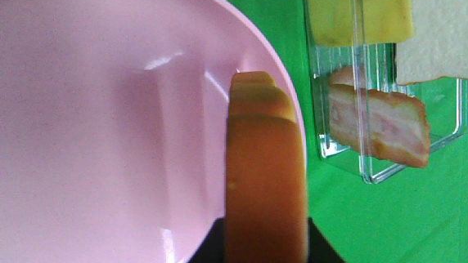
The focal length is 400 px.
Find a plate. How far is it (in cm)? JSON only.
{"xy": [123, 54], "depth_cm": 19.1}
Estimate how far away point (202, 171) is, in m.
0.228
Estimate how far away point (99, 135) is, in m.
0.191
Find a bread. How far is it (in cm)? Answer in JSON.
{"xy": [397, 125], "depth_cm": 23.6}
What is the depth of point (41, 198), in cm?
17.8
